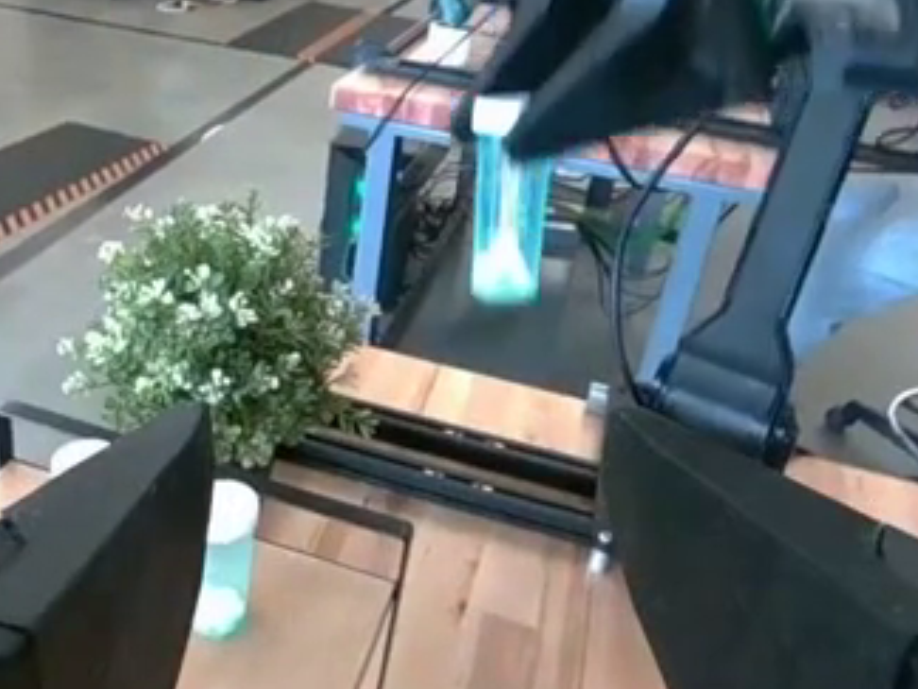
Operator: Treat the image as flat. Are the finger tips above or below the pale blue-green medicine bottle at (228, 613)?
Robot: above
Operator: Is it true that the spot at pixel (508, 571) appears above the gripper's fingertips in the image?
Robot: no
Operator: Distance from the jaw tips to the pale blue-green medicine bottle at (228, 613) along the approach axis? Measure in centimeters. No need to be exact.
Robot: approx. 20 centimeters
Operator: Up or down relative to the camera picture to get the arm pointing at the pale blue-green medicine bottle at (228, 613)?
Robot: down
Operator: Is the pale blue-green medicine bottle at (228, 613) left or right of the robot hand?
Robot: left
